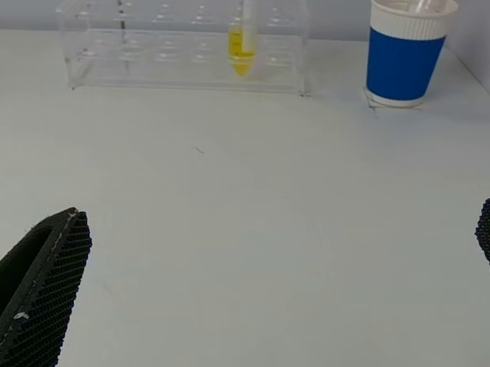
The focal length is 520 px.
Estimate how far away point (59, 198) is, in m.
0.368
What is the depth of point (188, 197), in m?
0.373
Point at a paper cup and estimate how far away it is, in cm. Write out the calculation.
Position in the image: (407, 33)
Edges: (369, 46), (439, 51)
Size in pixels = √((439 − 369)² + (51 − 46)²) = 70 px
Actual size ≈ 6.3 cm
Distance = focal length × actual size / size in pixels = 520 × 6.3 / 70 = 46.8 cm
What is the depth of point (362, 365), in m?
0.264
